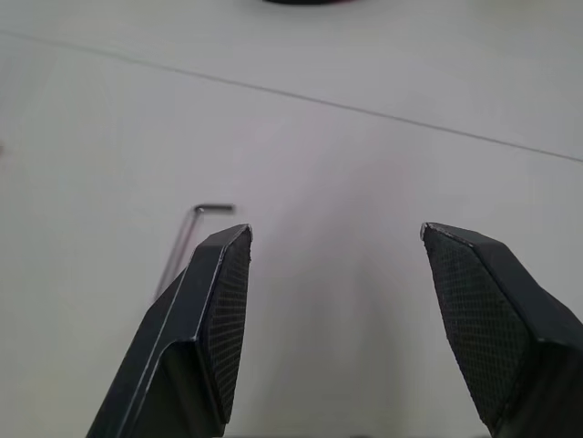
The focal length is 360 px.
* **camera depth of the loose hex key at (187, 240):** 19 cm
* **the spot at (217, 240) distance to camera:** 8 cm
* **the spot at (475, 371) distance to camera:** 7 cm
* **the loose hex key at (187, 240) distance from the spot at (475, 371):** 15 cm
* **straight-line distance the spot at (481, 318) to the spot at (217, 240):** 6 cm
